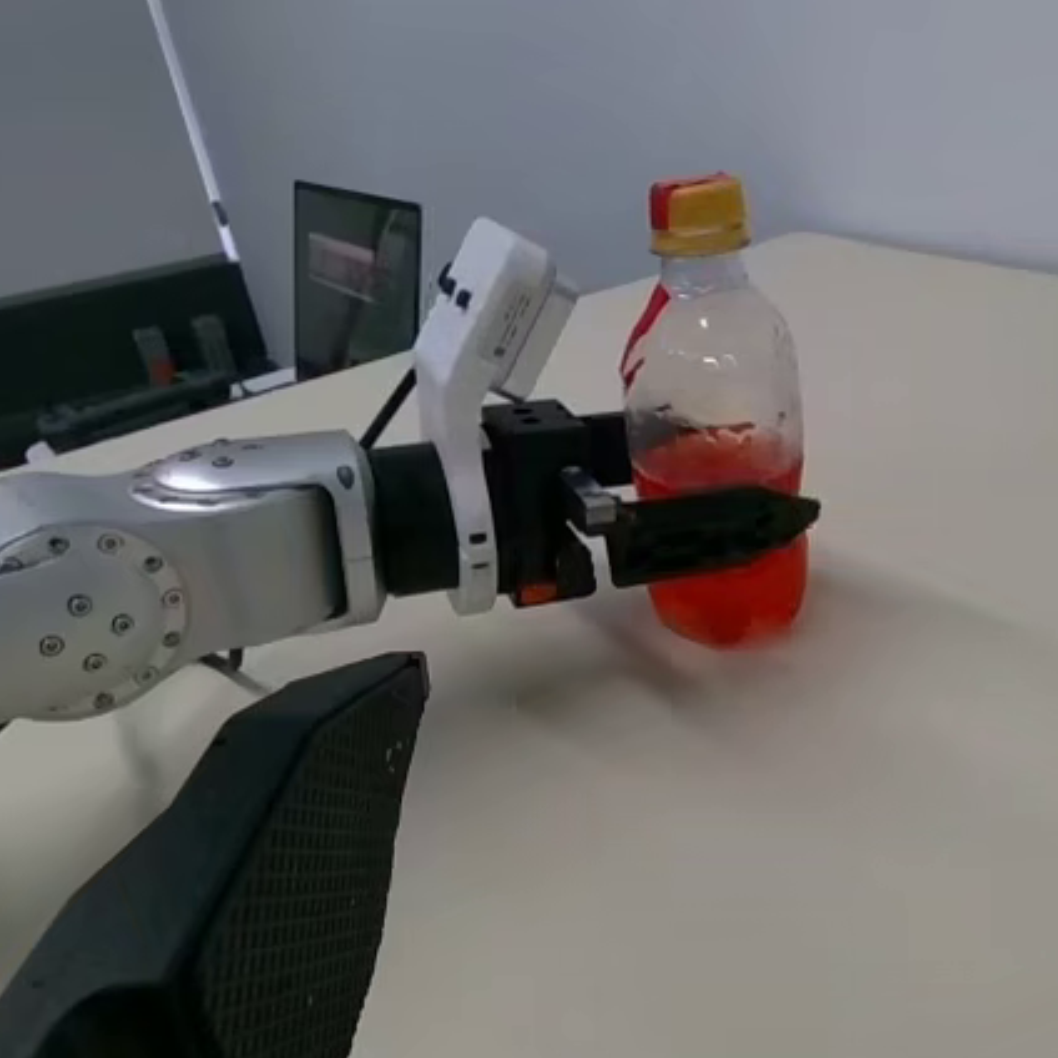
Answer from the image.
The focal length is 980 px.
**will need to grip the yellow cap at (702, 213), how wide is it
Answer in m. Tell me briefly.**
0.027 m or so.

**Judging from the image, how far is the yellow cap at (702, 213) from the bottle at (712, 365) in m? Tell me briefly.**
Roughly 0.045 m.

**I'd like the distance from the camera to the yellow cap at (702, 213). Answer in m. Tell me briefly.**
0.277 m from the camera.

